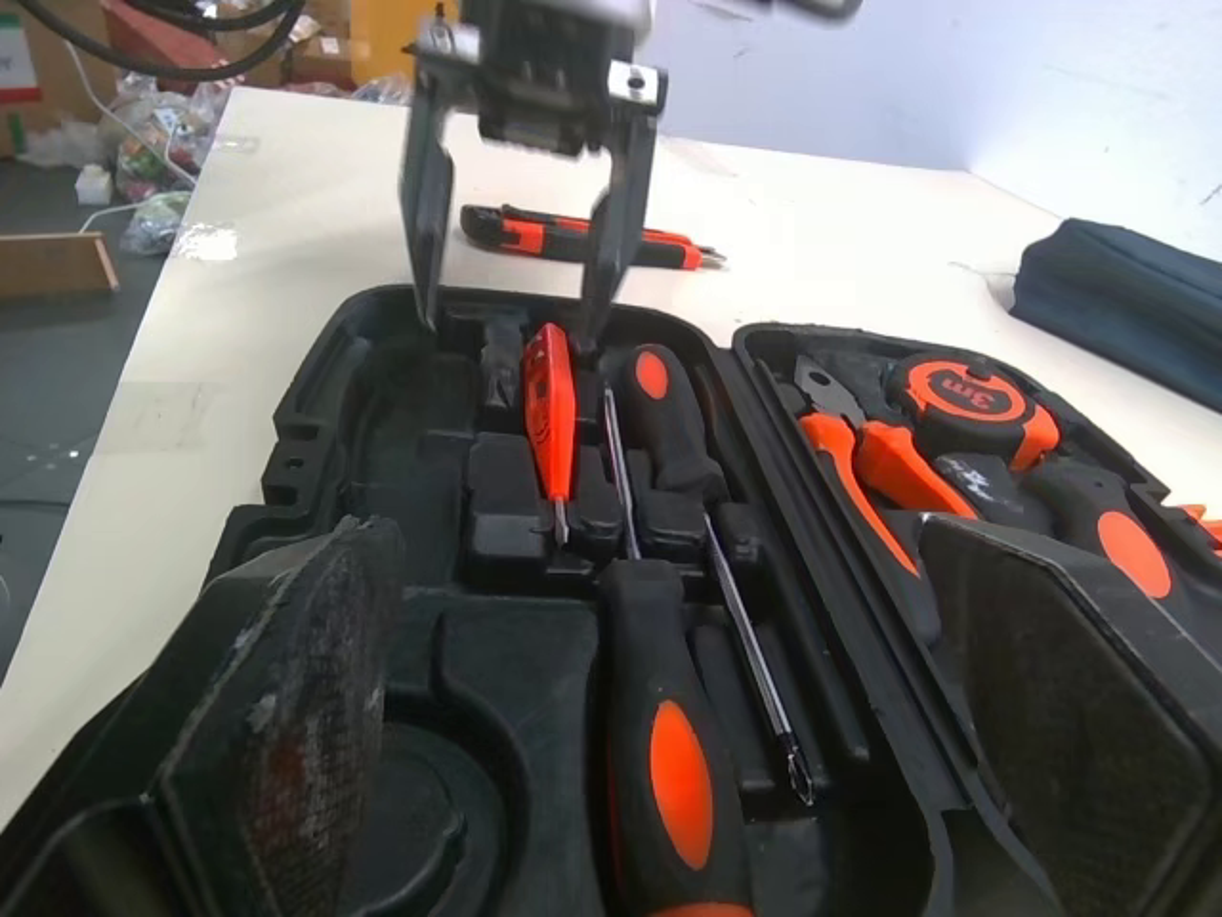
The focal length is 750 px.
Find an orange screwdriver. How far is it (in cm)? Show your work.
Position in the image: (548, 404)
Edges: (526, 433), (577, 433)
Apparent size = 577 - 526 = 51 px
Actual size ≈ 1.6 cm
Depth = focal length · actual size / apparent size = 750 · 1.6 / 51 = 23.5 cm
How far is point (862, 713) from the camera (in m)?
0.16
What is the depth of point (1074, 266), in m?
0.45
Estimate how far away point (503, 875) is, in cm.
12.9
